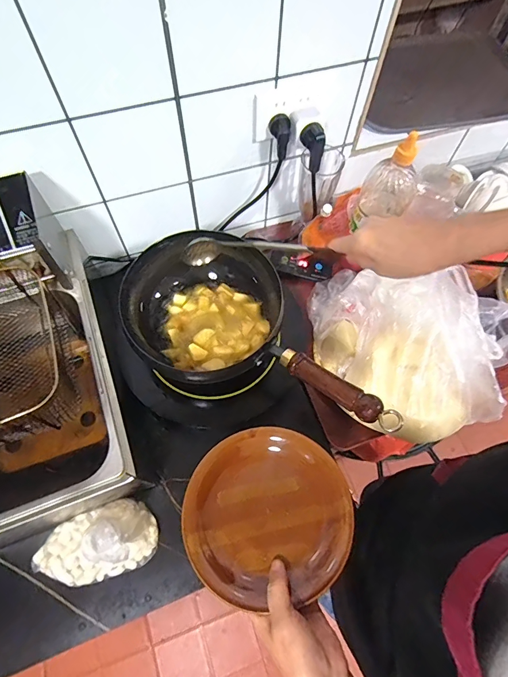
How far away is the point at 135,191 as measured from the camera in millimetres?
680

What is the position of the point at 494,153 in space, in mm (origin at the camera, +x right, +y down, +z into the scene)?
(581, -446, 930)

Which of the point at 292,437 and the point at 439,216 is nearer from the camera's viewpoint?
the point at 292,437

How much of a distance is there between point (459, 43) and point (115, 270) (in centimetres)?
93.5

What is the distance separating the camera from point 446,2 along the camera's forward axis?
1892 millimetres

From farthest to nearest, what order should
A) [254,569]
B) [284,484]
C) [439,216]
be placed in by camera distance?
[439,216]
[284,484]
[254,569]

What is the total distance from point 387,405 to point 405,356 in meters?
0.09

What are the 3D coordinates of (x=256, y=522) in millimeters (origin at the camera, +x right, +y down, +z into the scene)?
(3, 212, 444)

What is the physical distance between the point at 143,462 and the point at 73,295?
0.31m

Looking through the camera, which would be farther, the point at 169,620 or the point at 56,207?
the point at 169,620

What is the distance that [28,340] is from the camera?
0.61 m

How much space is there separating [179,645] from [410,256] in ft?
4.35

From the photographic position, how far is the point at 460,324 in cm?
57.5

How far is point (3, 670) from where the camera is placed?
560 millimetres

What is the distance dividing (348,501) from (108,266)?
25.19 inches

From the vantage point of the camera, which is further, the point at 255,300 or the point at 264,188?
the point at 264,188

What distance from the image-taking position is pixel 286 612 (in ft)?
1.19

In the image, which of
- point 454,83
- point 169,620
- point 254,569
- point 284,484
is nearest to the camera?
point 254,569

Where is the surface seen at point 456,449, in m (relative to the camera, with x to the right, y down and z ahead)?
(0.711, 0.391, 1.353)

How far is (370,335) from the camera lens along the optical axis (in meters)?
0.65

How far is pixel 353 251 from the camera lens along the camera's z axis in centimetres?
40.8

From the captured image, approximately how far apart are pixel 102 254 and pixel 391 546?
68.6 cm

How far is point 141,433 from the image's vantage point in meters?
0.70
